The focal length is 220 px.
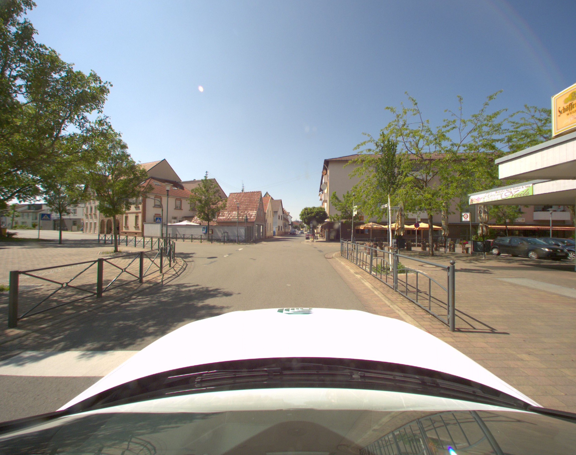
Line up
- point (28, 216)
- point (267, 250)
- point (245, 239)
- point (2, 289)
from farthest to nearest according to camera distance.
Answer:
point (28, 216)
point (245, 239)
point (267, 250)
point (2, 289)

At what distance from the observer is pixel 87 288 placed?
19.4 ft

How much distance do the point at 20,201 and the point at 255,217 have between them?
25978 millimetres

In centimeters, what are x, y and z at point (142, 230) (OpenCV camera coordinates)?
(-2385, 74, 3444)

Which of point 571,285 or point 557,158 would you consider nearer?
point 557,158

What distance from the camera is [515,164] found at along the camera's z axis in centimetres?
477

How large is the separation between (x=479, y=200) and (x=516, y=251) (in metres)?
9.65

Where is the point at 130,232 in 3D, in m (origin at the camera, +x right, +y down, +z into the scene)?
(-26.93, 1.08, 36.01)

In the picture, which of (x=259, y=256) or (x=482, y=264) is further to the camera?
(x=259, y=256)

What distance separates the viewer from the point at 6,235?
81.7 feet

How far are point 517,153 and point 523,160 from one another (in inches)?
7.8

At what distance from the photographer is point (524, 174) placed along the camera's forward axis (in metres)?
4.96

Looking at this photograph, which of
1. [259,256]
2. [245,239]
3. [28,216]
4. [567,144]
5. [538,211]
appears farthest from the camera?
[28,216]

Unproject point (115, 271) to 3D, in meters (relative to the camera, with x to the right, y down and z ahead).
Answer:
(-6.89, 1.75, 8.39)

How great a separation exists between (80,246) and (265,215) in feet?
78.2

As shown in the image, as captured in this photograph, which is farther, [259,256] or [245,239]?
[245,239]

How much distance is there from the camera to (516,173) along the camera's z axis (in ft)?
15.5

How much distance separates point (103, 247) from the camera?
18.2 metres

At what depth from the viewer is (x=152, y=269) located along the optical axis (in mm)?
9100

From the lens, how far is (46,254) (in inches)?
512

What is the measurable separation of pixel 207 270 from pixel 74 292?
4091 mm

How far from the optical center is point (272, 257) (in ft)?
41.1

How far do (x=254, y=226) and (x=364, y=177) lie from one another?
65.7ft
